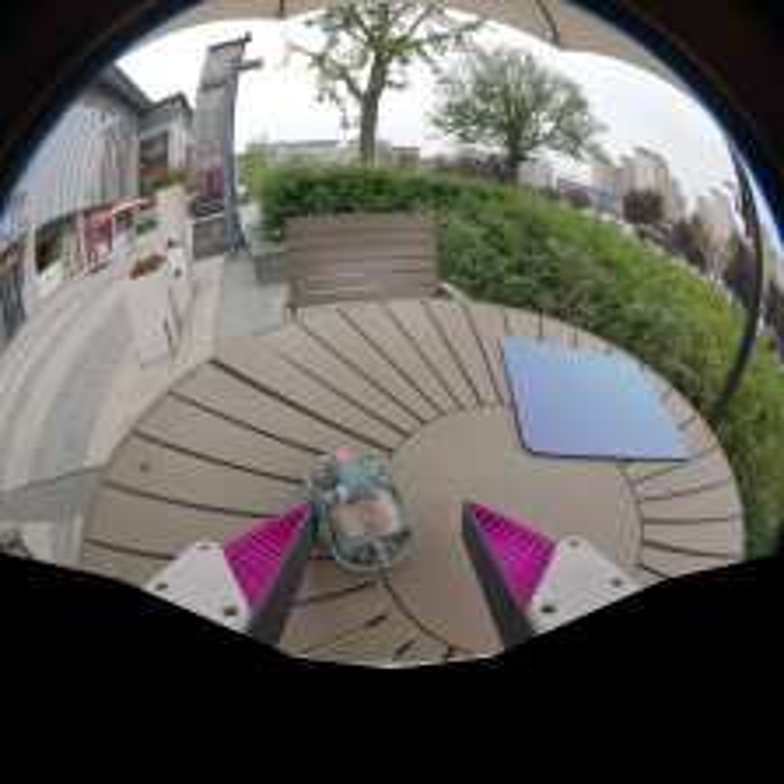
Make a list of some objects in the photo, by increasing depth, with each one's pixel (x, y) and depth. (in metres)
1. blue laptop: [568, 404]; 0.308 m
2. brown wooden bench: [337, 257]; 0.871 m
3. white planter: [148, 299]; 1.460 m
4. white planter: [180, 260]; 2.237 m
5. white planter: [169, 201]; 3.124 m
6. green tree: [253, 159]; 3.355 m

